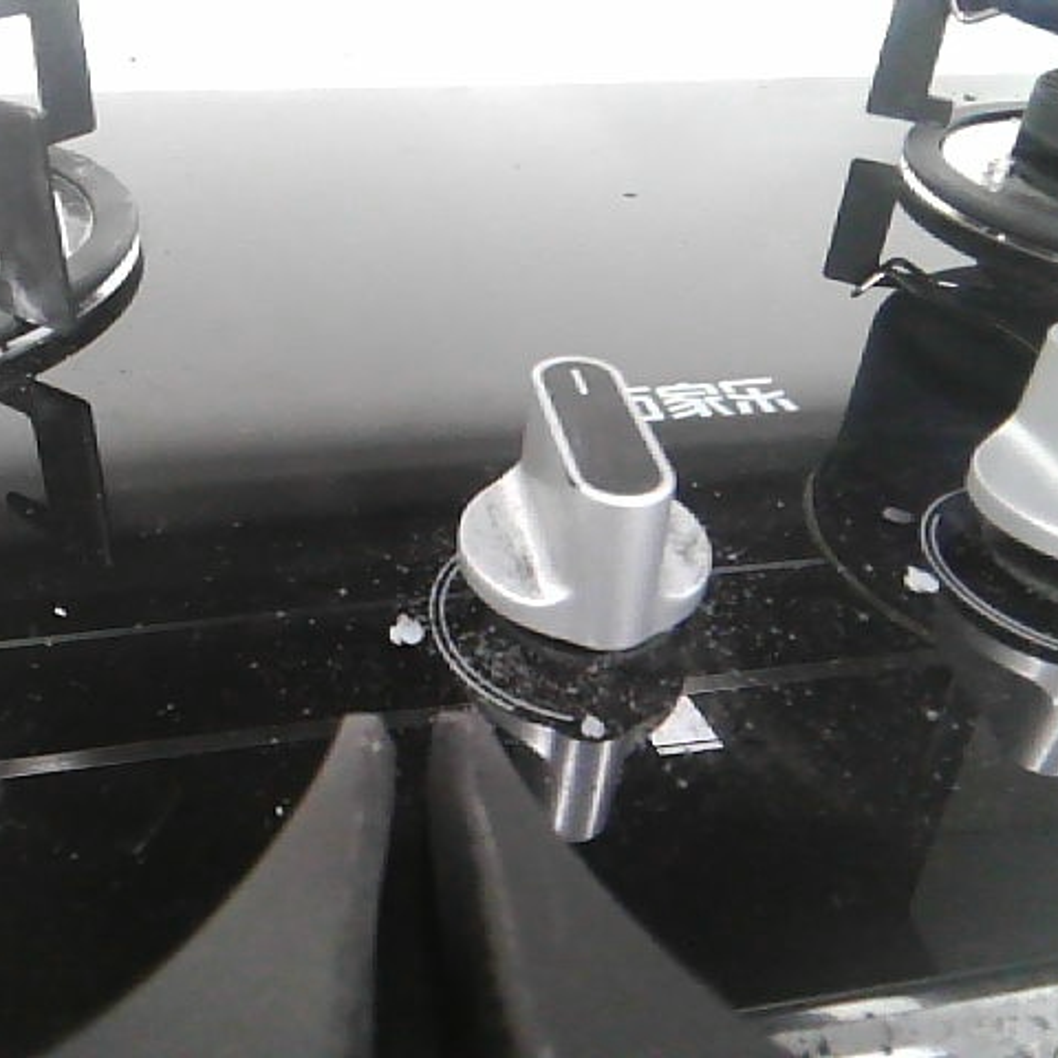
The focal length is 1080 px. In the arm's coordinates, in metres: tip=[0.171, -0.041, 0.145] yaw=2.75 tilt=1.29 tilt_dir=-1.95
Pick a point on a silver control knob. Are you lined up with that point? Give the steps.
Silver control knob: at (589, 519)
Going straight down, the gripper lands at: (407, 982)
Error right in the image ≈ 0.026 m
Error up in the image ≈ 0.054 m
Image right, in the arm's axes = (cos(yaw), sin(yaw)) = (cos(2.75), sin(2.75)) = (-0.924, 0.382)
Image up, in the arm's axes = (-sin(yaw), cos(yaw)) = (-0.382, -0.924)
Move = error right · image right + error up · image up = 0.026 · (-0.924, 0.382) + 0.054 · (-0.382, -0.924) = (-0.045, -0.040) m
Goal = tip + move = (0.171, -0.041) + (-0.045, -0.040) = (0.126, -0.081) m
Distance to move = √((-0.045)² + (-0.040)²) = 0.060 m
Lined up (within 0.02 m)? 0.060 ≥ 0.02, so no
